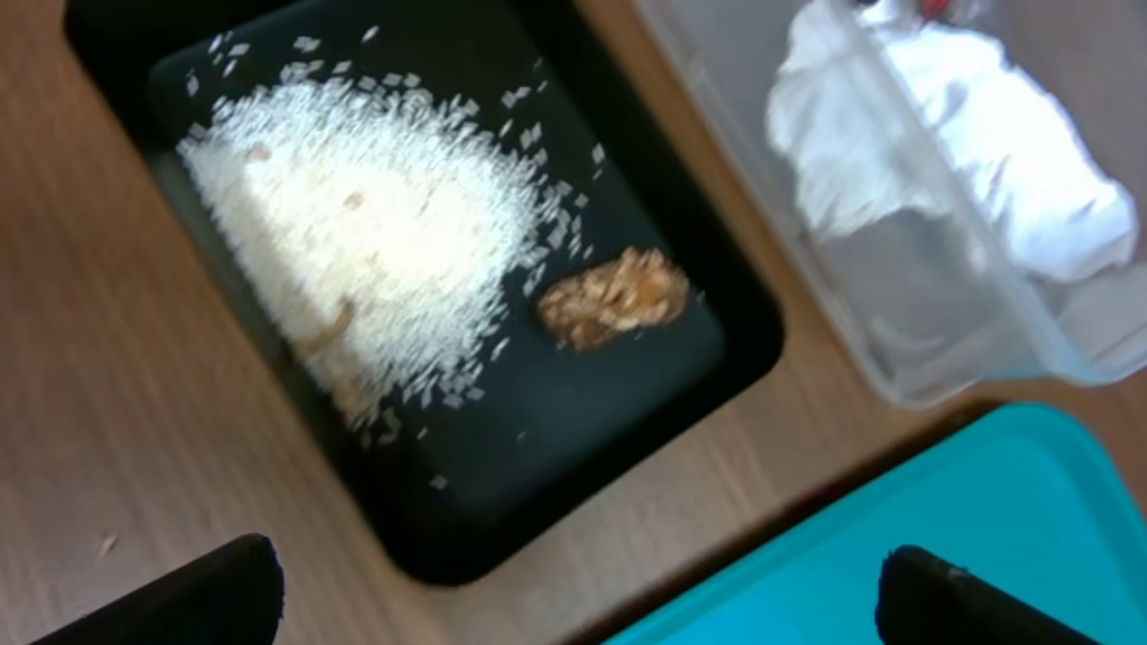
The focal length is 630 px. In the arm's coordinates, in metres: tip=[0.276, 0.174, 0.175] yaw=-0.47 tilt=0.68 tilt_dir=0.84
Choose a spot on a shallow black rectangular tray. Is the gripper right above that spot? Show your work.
Shallow black rectangular tray: pixel (574, 414)
Going straight down, the gripper lands at: (494, 507)
Error right in the picture ≈ 0.033 m
Error up in the picture ≈ 0.040 m
Picture right, in the arm's axes = (cos(yaw), sin(yaw)) = (cos(-0.47), sin(-0.47)) = (0.892, -0.453)
Picture up, in the arm's axes = (-sin(yaw), cos(yaw)) = (0.453, 0.892)
Move = error right · picture right + error up · picture up = 0.033 · (0.892, -0.453) + 0.040 · (0.453, 0.892) = (0.048, 0.021) m
Goal = tip + move = (0.276, 0.174) + (0.048, 0.021) = (0.324, 0.195) m
Length of the move = √(0.048² + 0.021²) = 0.052 m
Lined up (within 0.02 m)? 0.052 ≥ 0.02, so no
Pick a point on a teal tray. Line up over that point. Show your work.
Teal tray: pixel (1008, 501)
Going straight down, the gripper lands at: (494, 507)
Error right in the picture ≈ 0.257 m
Error up in the picture ≈ 0.003 m
Picture right, in the arm's axes = (cos(yaw), sin(yaw)) = (cos(-0.47), sin(-0.47)) = (0.892, -0.453)
Picture up, in the arm's axes = (-sin(yaw), cos(yaw)) = (0.453, 0.892)
Move = error right · picture right + error up · picture up = 0.257 · (0.892, -0.453) + 0.003 · (0.453, 0.892) = (0.231, -0.114) m
Goal = tip + move = (0.276, 0.174) + (0.231, -0.114) = (0.507, 0.060) m
Length of the move = √(0.231² + (-0.114)²) = 0.258 m
Lined up before moving (within 0.02 m)? 0.258 ≥ 0.02, so no
